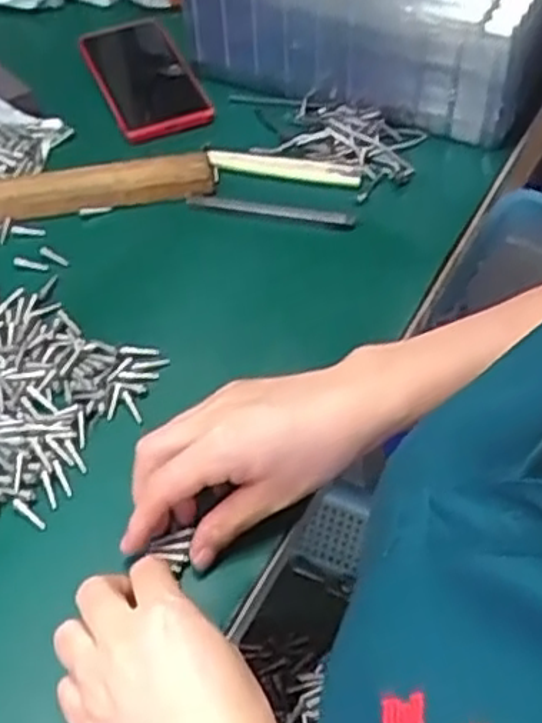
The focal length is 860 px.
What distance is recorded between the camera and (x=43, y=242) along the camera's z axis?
2.018 feet

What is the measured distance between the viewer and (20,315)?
1.857ft

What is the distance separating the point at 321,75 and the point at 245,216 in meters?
0.155

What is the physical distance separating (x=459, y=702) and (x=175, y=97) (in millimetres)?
785

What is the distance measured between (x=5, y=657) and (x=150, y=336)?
21.2 cm

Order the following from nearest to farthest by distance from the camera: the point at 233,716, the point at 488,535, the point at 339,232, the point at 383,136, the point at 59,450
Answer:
the point at 488,535, the point at 233,716, the point at 59,450, the point at 339,232, the point at 383,136

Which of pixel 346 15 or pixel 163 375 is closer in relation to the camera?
pixel 163 375

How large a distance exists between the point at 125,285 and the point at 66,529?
0.615 ft

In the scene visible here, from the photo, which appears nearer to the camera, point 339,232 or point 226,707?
point 226,707

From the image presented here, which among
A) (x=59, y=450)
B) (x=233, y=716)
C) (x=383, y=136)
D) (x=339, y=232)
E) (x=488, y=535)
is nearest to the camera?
(x=488, y=535)

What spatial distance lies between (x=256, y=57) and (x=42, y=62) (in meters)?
0.249

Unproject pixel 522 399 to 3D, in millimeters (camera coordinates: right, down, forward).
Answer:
(89, 13, 306)

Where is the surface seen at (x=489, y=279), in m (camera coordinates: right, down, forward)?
(0.239, -0.090, 0.942)

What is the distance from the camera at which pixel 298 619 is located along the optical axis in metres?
0.567

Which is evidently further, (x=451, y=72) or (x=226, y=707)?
(x=451, y=72)

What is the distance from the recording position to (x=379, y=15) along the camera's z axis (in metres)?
0.628

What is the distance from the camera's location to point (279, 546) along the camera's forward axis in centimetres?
45.2

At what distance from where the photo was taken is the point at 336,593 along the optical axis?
1.905 feet

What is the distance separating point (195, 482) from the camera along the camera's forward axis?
1.375ft

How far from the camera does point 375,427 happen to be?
0.430 meters

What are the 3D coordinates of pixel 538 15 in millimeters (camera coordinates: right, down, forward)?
(185, -240, 598)

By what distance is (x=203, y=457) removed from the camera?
1.358 ft

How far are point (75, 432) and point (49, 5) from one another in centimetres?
50.7
